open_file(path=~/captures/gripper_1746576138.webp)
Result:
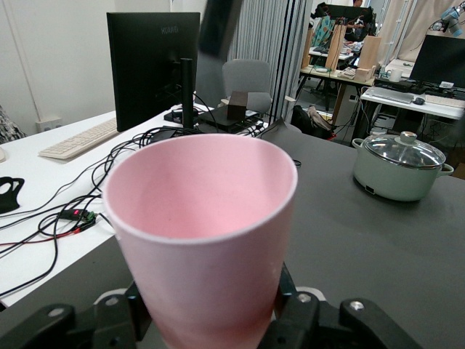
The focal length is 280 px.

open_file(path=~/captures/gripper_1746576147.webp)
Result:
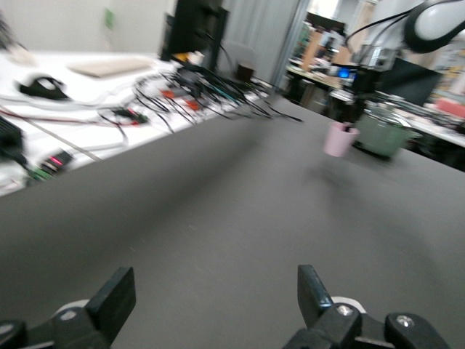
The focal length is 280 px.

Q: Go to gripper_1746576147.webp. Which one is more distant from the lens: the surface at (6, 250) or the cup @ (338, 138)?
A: The cup @ (338, 138).
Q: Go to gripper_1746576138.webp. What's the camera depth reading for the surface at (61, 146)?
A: Approximately 1.01m.
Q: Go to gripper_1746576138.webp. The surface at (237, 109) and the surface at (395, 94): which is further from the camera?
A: The surface at (395, 94).
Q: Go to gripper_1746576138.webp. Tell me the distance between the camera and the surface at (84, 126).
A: Approximately 1.20m.
